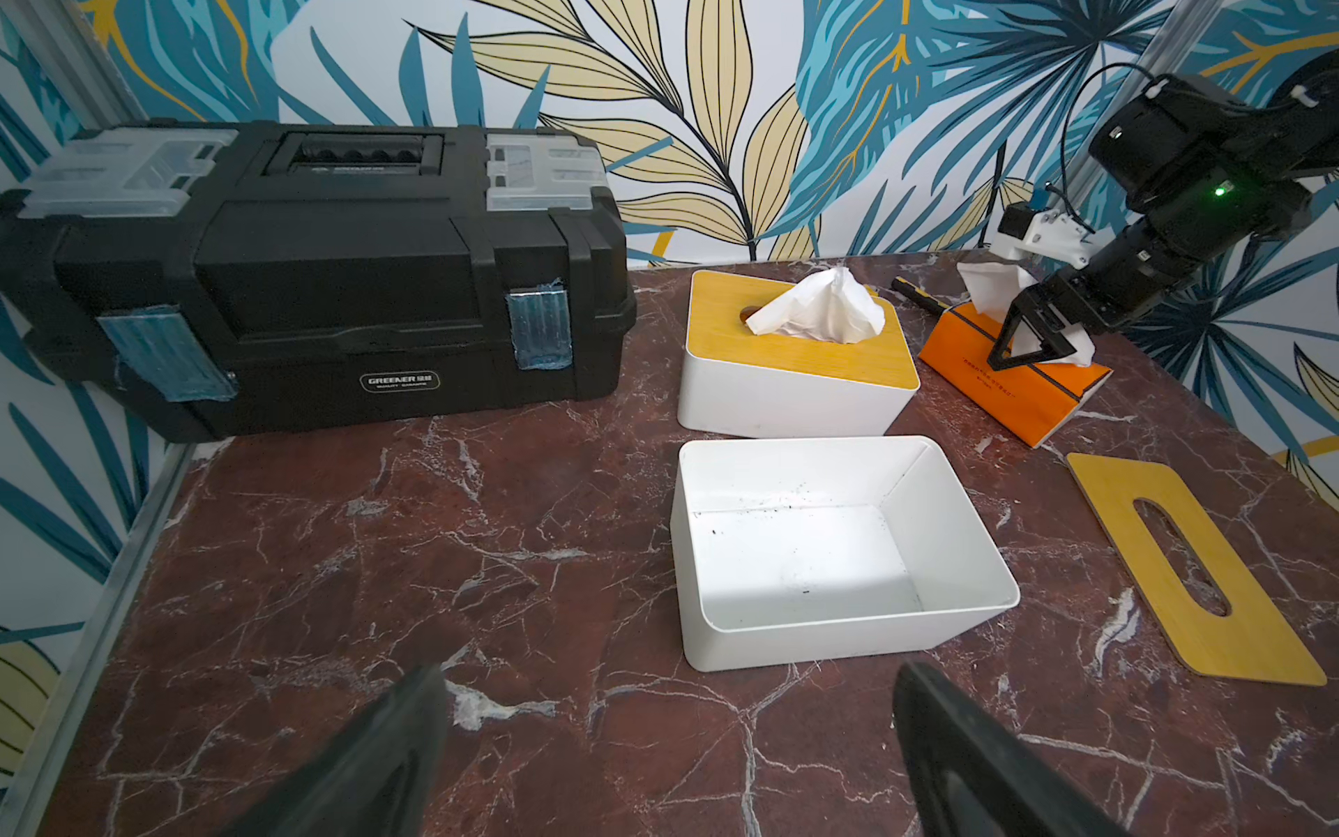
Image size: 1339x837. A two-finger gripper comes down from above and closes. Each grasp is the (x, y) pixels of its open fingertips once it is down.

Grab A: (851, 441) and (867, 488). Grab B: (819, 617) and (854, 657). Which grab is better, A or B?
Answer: A

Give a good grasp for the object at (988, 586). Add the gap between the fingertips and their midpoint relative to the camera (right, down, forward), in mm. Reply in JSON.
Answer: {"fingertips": [[907, 595], [927, 661]], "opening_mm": 40, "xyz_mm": [166, 131, 312]}

